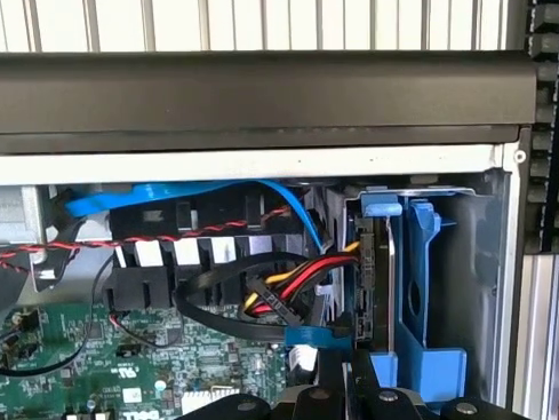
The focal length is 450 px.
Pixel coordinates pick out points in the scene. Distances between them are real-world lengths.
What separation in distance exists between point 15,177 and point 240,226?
0.106m

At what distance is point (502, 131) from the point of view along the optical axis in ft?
0.580

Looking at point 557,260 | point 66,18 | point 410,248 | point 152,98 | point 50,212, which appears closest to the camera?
point 152,98

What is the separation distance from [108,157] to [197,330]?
0.662 ft

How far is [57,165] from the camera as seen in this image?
0.577 feet

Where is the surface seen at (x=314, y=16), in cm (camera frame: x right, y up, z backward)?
(2.7, 14.4, -34.2)

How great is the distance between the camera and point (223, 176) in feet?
0.582

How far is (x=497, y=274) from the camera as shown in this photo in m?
0.196

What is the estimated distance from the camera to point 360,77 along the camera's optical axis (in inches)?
6.82

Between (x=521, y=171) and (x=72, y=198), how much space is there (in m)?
0.192

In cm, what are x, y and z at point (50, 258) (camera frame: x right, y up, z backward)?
(-9.5, -2.0, -19.2)

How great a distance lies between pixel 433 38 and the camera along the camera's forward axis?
1.127ft

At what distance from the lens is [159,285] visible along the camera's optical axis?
0.855ft

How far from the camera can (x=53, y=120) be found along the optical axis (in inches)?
6.79

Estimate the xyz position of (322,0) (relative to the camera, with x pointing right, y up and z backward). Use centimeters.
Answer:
(3.3, 15.5, -34.1)

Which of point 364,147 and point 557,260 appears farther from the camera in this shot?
point 557,260

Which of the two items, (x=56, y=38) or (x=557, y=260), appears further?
(x=557, y=260)

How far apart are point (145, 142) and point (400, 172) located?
0.099m

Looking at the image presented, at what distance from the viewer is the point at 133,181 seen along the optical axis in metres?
0.177

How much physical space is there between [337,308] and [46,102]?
0.165 m

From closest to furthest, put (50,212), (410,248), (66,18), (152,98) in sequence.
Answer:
(152,98) < (50,212) < (410,248) < (66,18)

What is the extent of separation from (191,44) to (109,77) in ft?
0.608

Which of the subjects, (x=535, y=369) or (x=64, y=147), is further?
(x=535, y=369)
